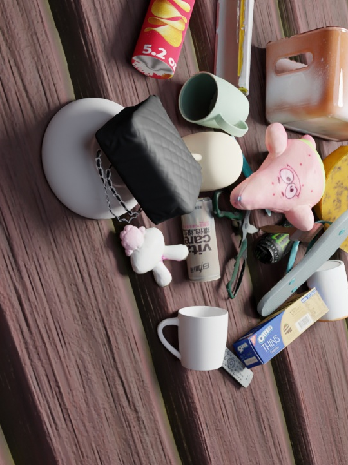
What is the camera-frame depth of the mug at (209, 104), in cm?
98.4
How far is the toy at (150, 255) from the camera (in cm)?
91.9
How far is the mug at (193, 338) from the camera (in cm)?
95.8
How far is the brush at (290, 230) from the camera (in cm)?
106.4
